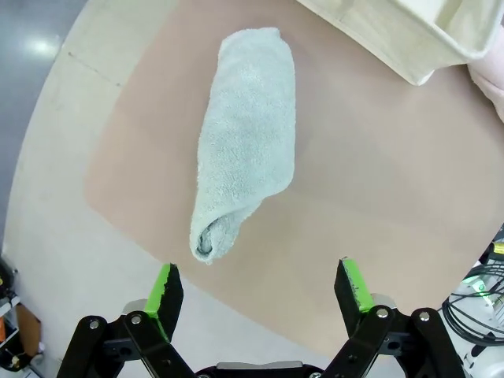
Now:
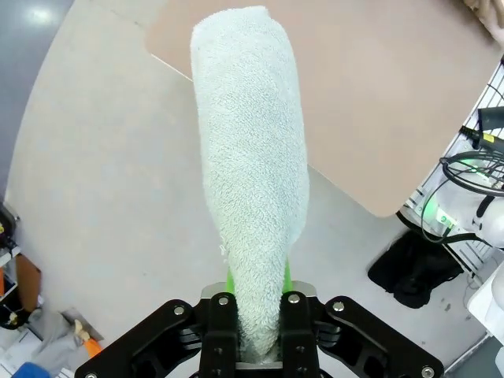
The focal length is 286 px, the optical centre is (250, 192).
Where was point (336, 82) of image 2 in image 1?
[313, 250]
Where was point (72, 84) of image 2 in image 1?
[58, 147]
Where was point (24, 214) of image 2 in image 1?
[21, 268]
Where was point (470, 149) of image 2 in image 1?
[478, 264]
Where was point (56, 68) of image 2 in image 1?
[42, 128]
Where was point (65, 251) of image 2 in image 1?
[63, 307]
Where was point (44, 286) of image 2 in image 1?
[44, 335]
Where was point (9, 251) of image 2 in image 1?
[9, 301]
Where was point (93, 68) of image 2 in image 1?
[78, 132]
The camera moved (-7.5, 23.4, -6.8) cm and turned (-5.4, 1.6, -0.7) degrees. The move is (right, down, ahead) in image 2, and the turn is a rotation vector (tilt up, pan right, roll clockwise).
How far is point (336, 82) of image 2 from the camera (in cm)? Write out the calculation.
Same point in image 1: (313, 250)
Lens distortion: too large to triangulate
Depth ≈ 45.3 cm
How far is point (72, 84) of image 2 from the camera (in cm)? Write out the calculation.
Same point in image 1: (58, 147)
Lens distortion: too large to triangulate
Depth ≈ 133.3 cm
